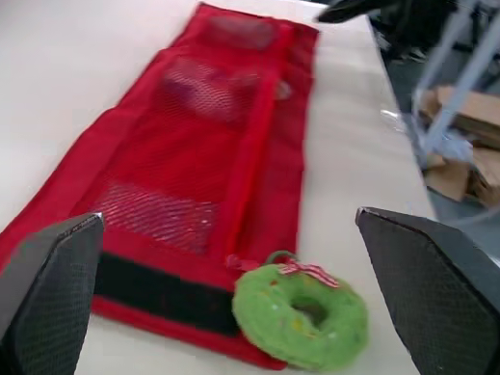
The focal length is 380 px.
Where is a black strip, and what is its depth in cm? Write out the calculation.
Position in the image: (166, 292)
Endpoints: (162, 317), (175, 276)
Span in the image = sqrt((175 - 162)**2 + (317 - 276)**2) = 43 px
Physical span ~ 2.4 cm
Distance = focal length * physical span / span in the image = 380 * 2.4 / 43 = 21.2 cm
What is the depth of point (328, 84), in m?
0.419
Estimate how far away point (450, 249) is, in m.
0.071
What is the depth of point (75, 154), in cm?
27.0
